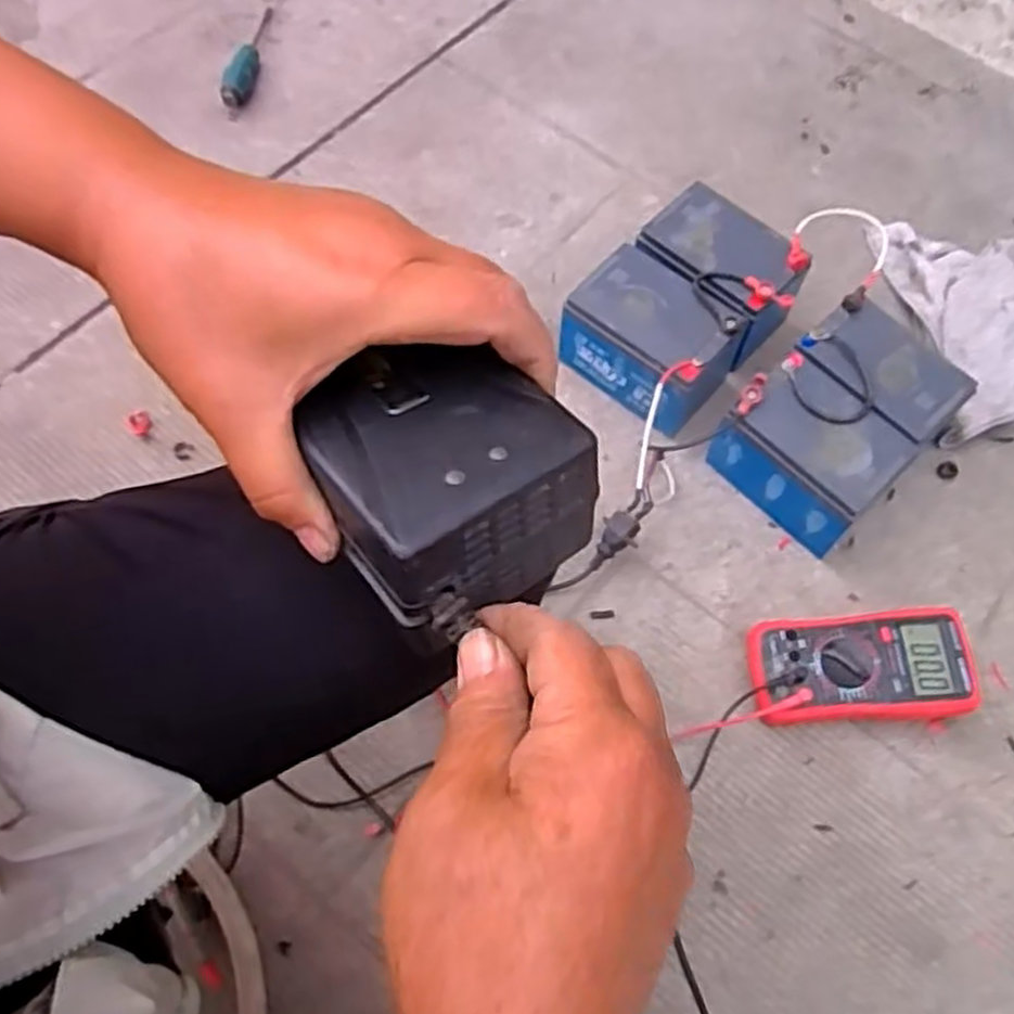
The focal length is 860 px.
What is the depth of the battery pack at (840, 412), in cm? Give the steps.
Opposite edges: (926, 338), (767, 516)
Physical size ≈ 23.0 cm
Size in pixels = √((926 − 767)² + (516 − 338)²) = 239 px
Distance = focal length × physical size / size in pixels = 860 × 23.0 / 239 = 82.8 cm
